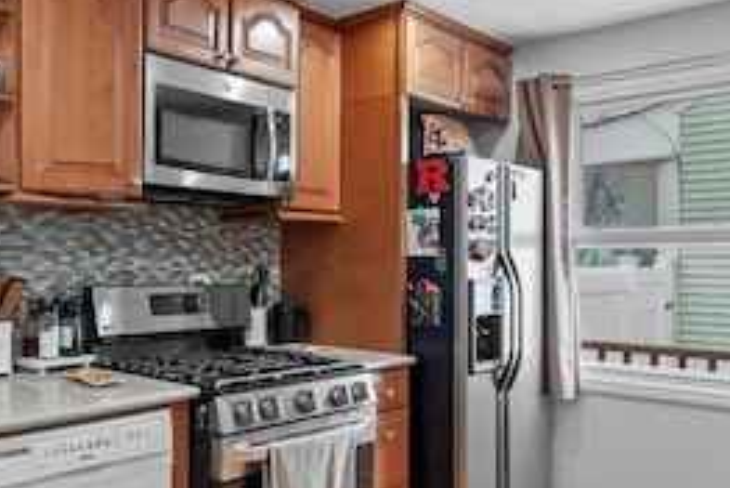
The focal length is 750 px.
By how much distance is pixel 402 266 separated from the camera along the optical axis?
123 inches

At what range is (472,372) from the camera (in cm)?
312

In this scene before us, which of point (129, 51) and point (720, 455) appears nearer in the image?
point (129, 51)

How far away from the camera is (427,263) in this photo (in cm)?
312

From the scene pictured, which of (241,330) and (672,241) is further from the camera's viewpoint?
(672,241)

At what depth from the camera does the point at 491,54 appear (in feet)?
12.2

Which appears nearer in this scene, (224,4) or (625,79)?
(224,4)

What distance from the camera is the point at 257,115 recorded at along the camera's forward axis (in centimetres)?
272

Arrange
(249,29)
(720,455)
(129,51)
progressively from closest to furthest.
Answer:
(129,51) < (249,29) < (720,455)

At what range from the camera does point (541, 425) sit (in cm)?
365

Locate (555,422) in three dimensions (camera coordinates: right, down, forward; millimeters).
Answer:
(805, 818, 3746)

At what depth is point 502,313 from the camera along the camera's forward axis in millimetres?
3321

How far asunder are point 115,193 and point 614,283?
239 cm

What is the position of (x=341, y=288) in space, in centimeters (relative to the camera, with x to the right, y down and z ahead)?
(-13, 19, 328)

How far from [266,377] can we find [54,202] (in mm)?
832

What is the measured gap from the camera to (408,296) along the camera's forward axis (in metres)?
3.16

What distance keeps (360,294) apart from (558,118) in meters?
1.21

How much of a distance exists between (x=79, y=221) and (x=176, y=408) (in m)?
0.87

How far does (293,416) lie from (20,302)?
0.94 meters

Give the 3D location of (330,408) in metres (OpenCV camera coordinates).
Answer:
(-0.13, 0.53, 2.44)

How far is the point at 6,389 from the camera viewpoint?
6.25ft

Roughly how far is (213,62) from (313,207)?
0.79 meters

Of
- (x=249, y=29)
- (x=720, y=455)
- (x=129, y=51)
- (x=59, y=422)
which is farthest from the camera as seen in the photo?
(x=720, y=455)
